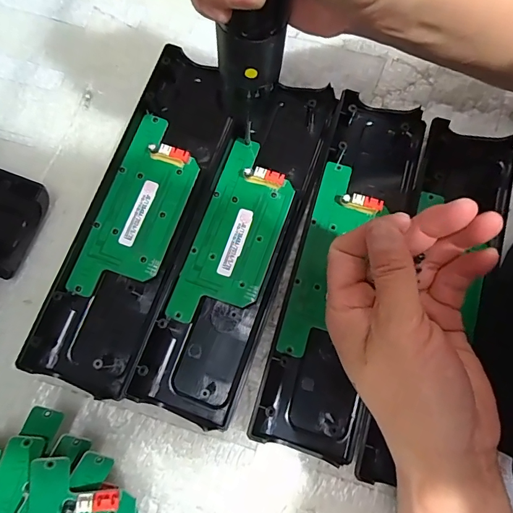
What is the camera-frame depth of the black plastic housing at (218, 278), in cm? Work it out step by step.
Edge pixels: (300, 88), (175, 414)
Physical size across the view ~ 24.5 cm
Size in pixels = sqrt((300 - 175)**2 + (414 - 88)**2) = 349 px
Focal length ~ 400 px
Distance = focal length * physical size / size in pixels = 400 * 24.5 / 349 = 28.1 cm
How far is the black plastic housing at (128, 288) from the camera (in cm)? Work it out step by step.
Edge pixels: (216, 68), (68, 382)
Physical size across the view ~ 24.1 cm
Size in pixels = sqrt((216 - 68)**2 + (382 - 68)**2) = 347 px
Distance = focal length * physical size / size in pixels = 400 * 24.1 / 347 = 27.8 cm
